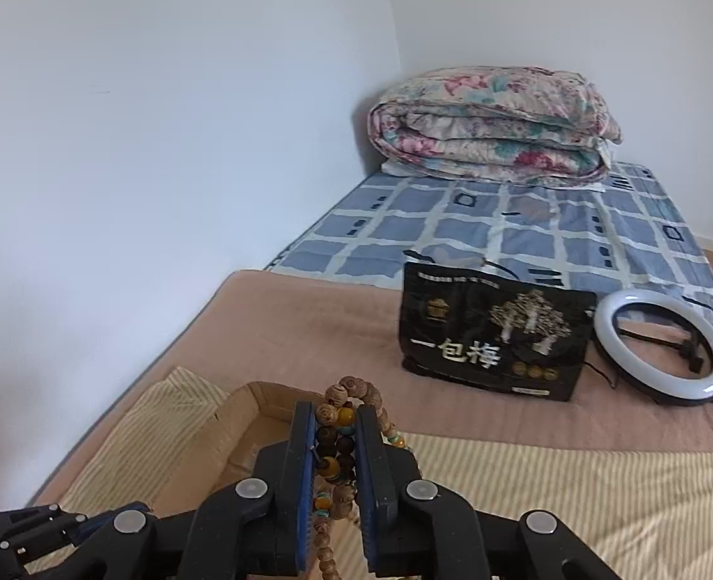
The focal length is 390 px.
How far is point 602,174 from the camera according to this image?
93.4cm

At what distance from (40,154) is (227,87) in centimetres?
39.0

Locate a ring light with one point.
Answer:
(663,348)

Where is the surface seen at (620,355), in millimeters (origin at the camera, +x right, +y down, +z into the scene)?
(353, 81, 433)

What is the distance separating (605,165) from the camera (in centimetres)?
91.3

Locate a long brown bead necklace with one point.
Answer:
(335, 543)

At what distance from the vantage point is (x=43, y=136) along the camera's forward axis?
0.36 m

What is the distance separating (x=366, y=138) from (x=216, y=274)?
0.74 meters

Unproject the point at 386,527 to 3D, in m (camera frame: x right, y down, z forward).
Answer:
(0.007, 0.047, 0.068)

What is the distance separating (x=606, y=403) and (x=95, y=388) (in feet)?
2.38

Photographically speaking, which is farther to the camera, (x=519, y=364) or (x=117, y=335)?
(x=117, y=335)

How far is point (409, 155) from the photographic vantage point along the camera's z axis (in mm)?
1119

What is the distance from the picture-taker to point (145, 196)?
1.779 ft

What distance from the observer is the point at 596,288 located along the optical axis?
2.050ft

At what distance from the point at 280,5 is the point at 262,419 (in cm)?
86.8

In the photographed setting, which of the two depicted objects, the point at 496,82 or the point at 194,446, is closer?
the point at 194,446

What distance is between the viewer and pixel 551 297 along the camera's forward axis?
0.40 metres

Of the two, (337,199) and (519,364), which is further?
(337,199)

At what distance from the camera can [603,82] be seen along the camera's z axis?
110.9 cm
